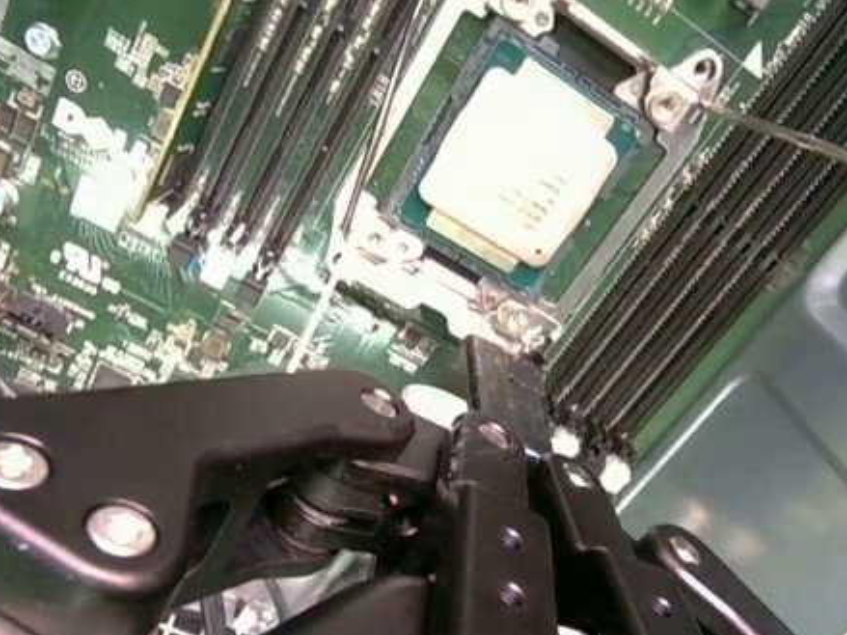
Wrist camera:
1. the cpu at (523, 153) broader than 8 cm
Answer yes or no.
no
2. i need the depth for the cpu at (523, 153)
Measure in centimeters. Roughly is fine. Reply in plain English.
Seen from the camera, the cpu at (523, 153) lies at a depth of 20 cm.
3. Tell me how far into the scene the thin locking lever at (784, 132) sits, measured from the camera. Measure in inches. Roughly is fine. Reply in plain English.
The thin locking lever at (784, 132) lies at roughly 6 in from the camera.
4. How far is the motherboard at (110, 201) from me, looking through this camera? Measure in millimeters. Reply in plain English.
Relative to the camera, the motherboard at (110, 201) sits at a depth of 213 mm.
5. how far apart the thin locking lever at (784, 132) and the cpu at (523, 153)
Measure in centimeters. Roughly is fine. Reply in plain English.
The 3D distance between the thin locking lever at (784, 132) and the cpu at (523, 153) comes to 6 cm.
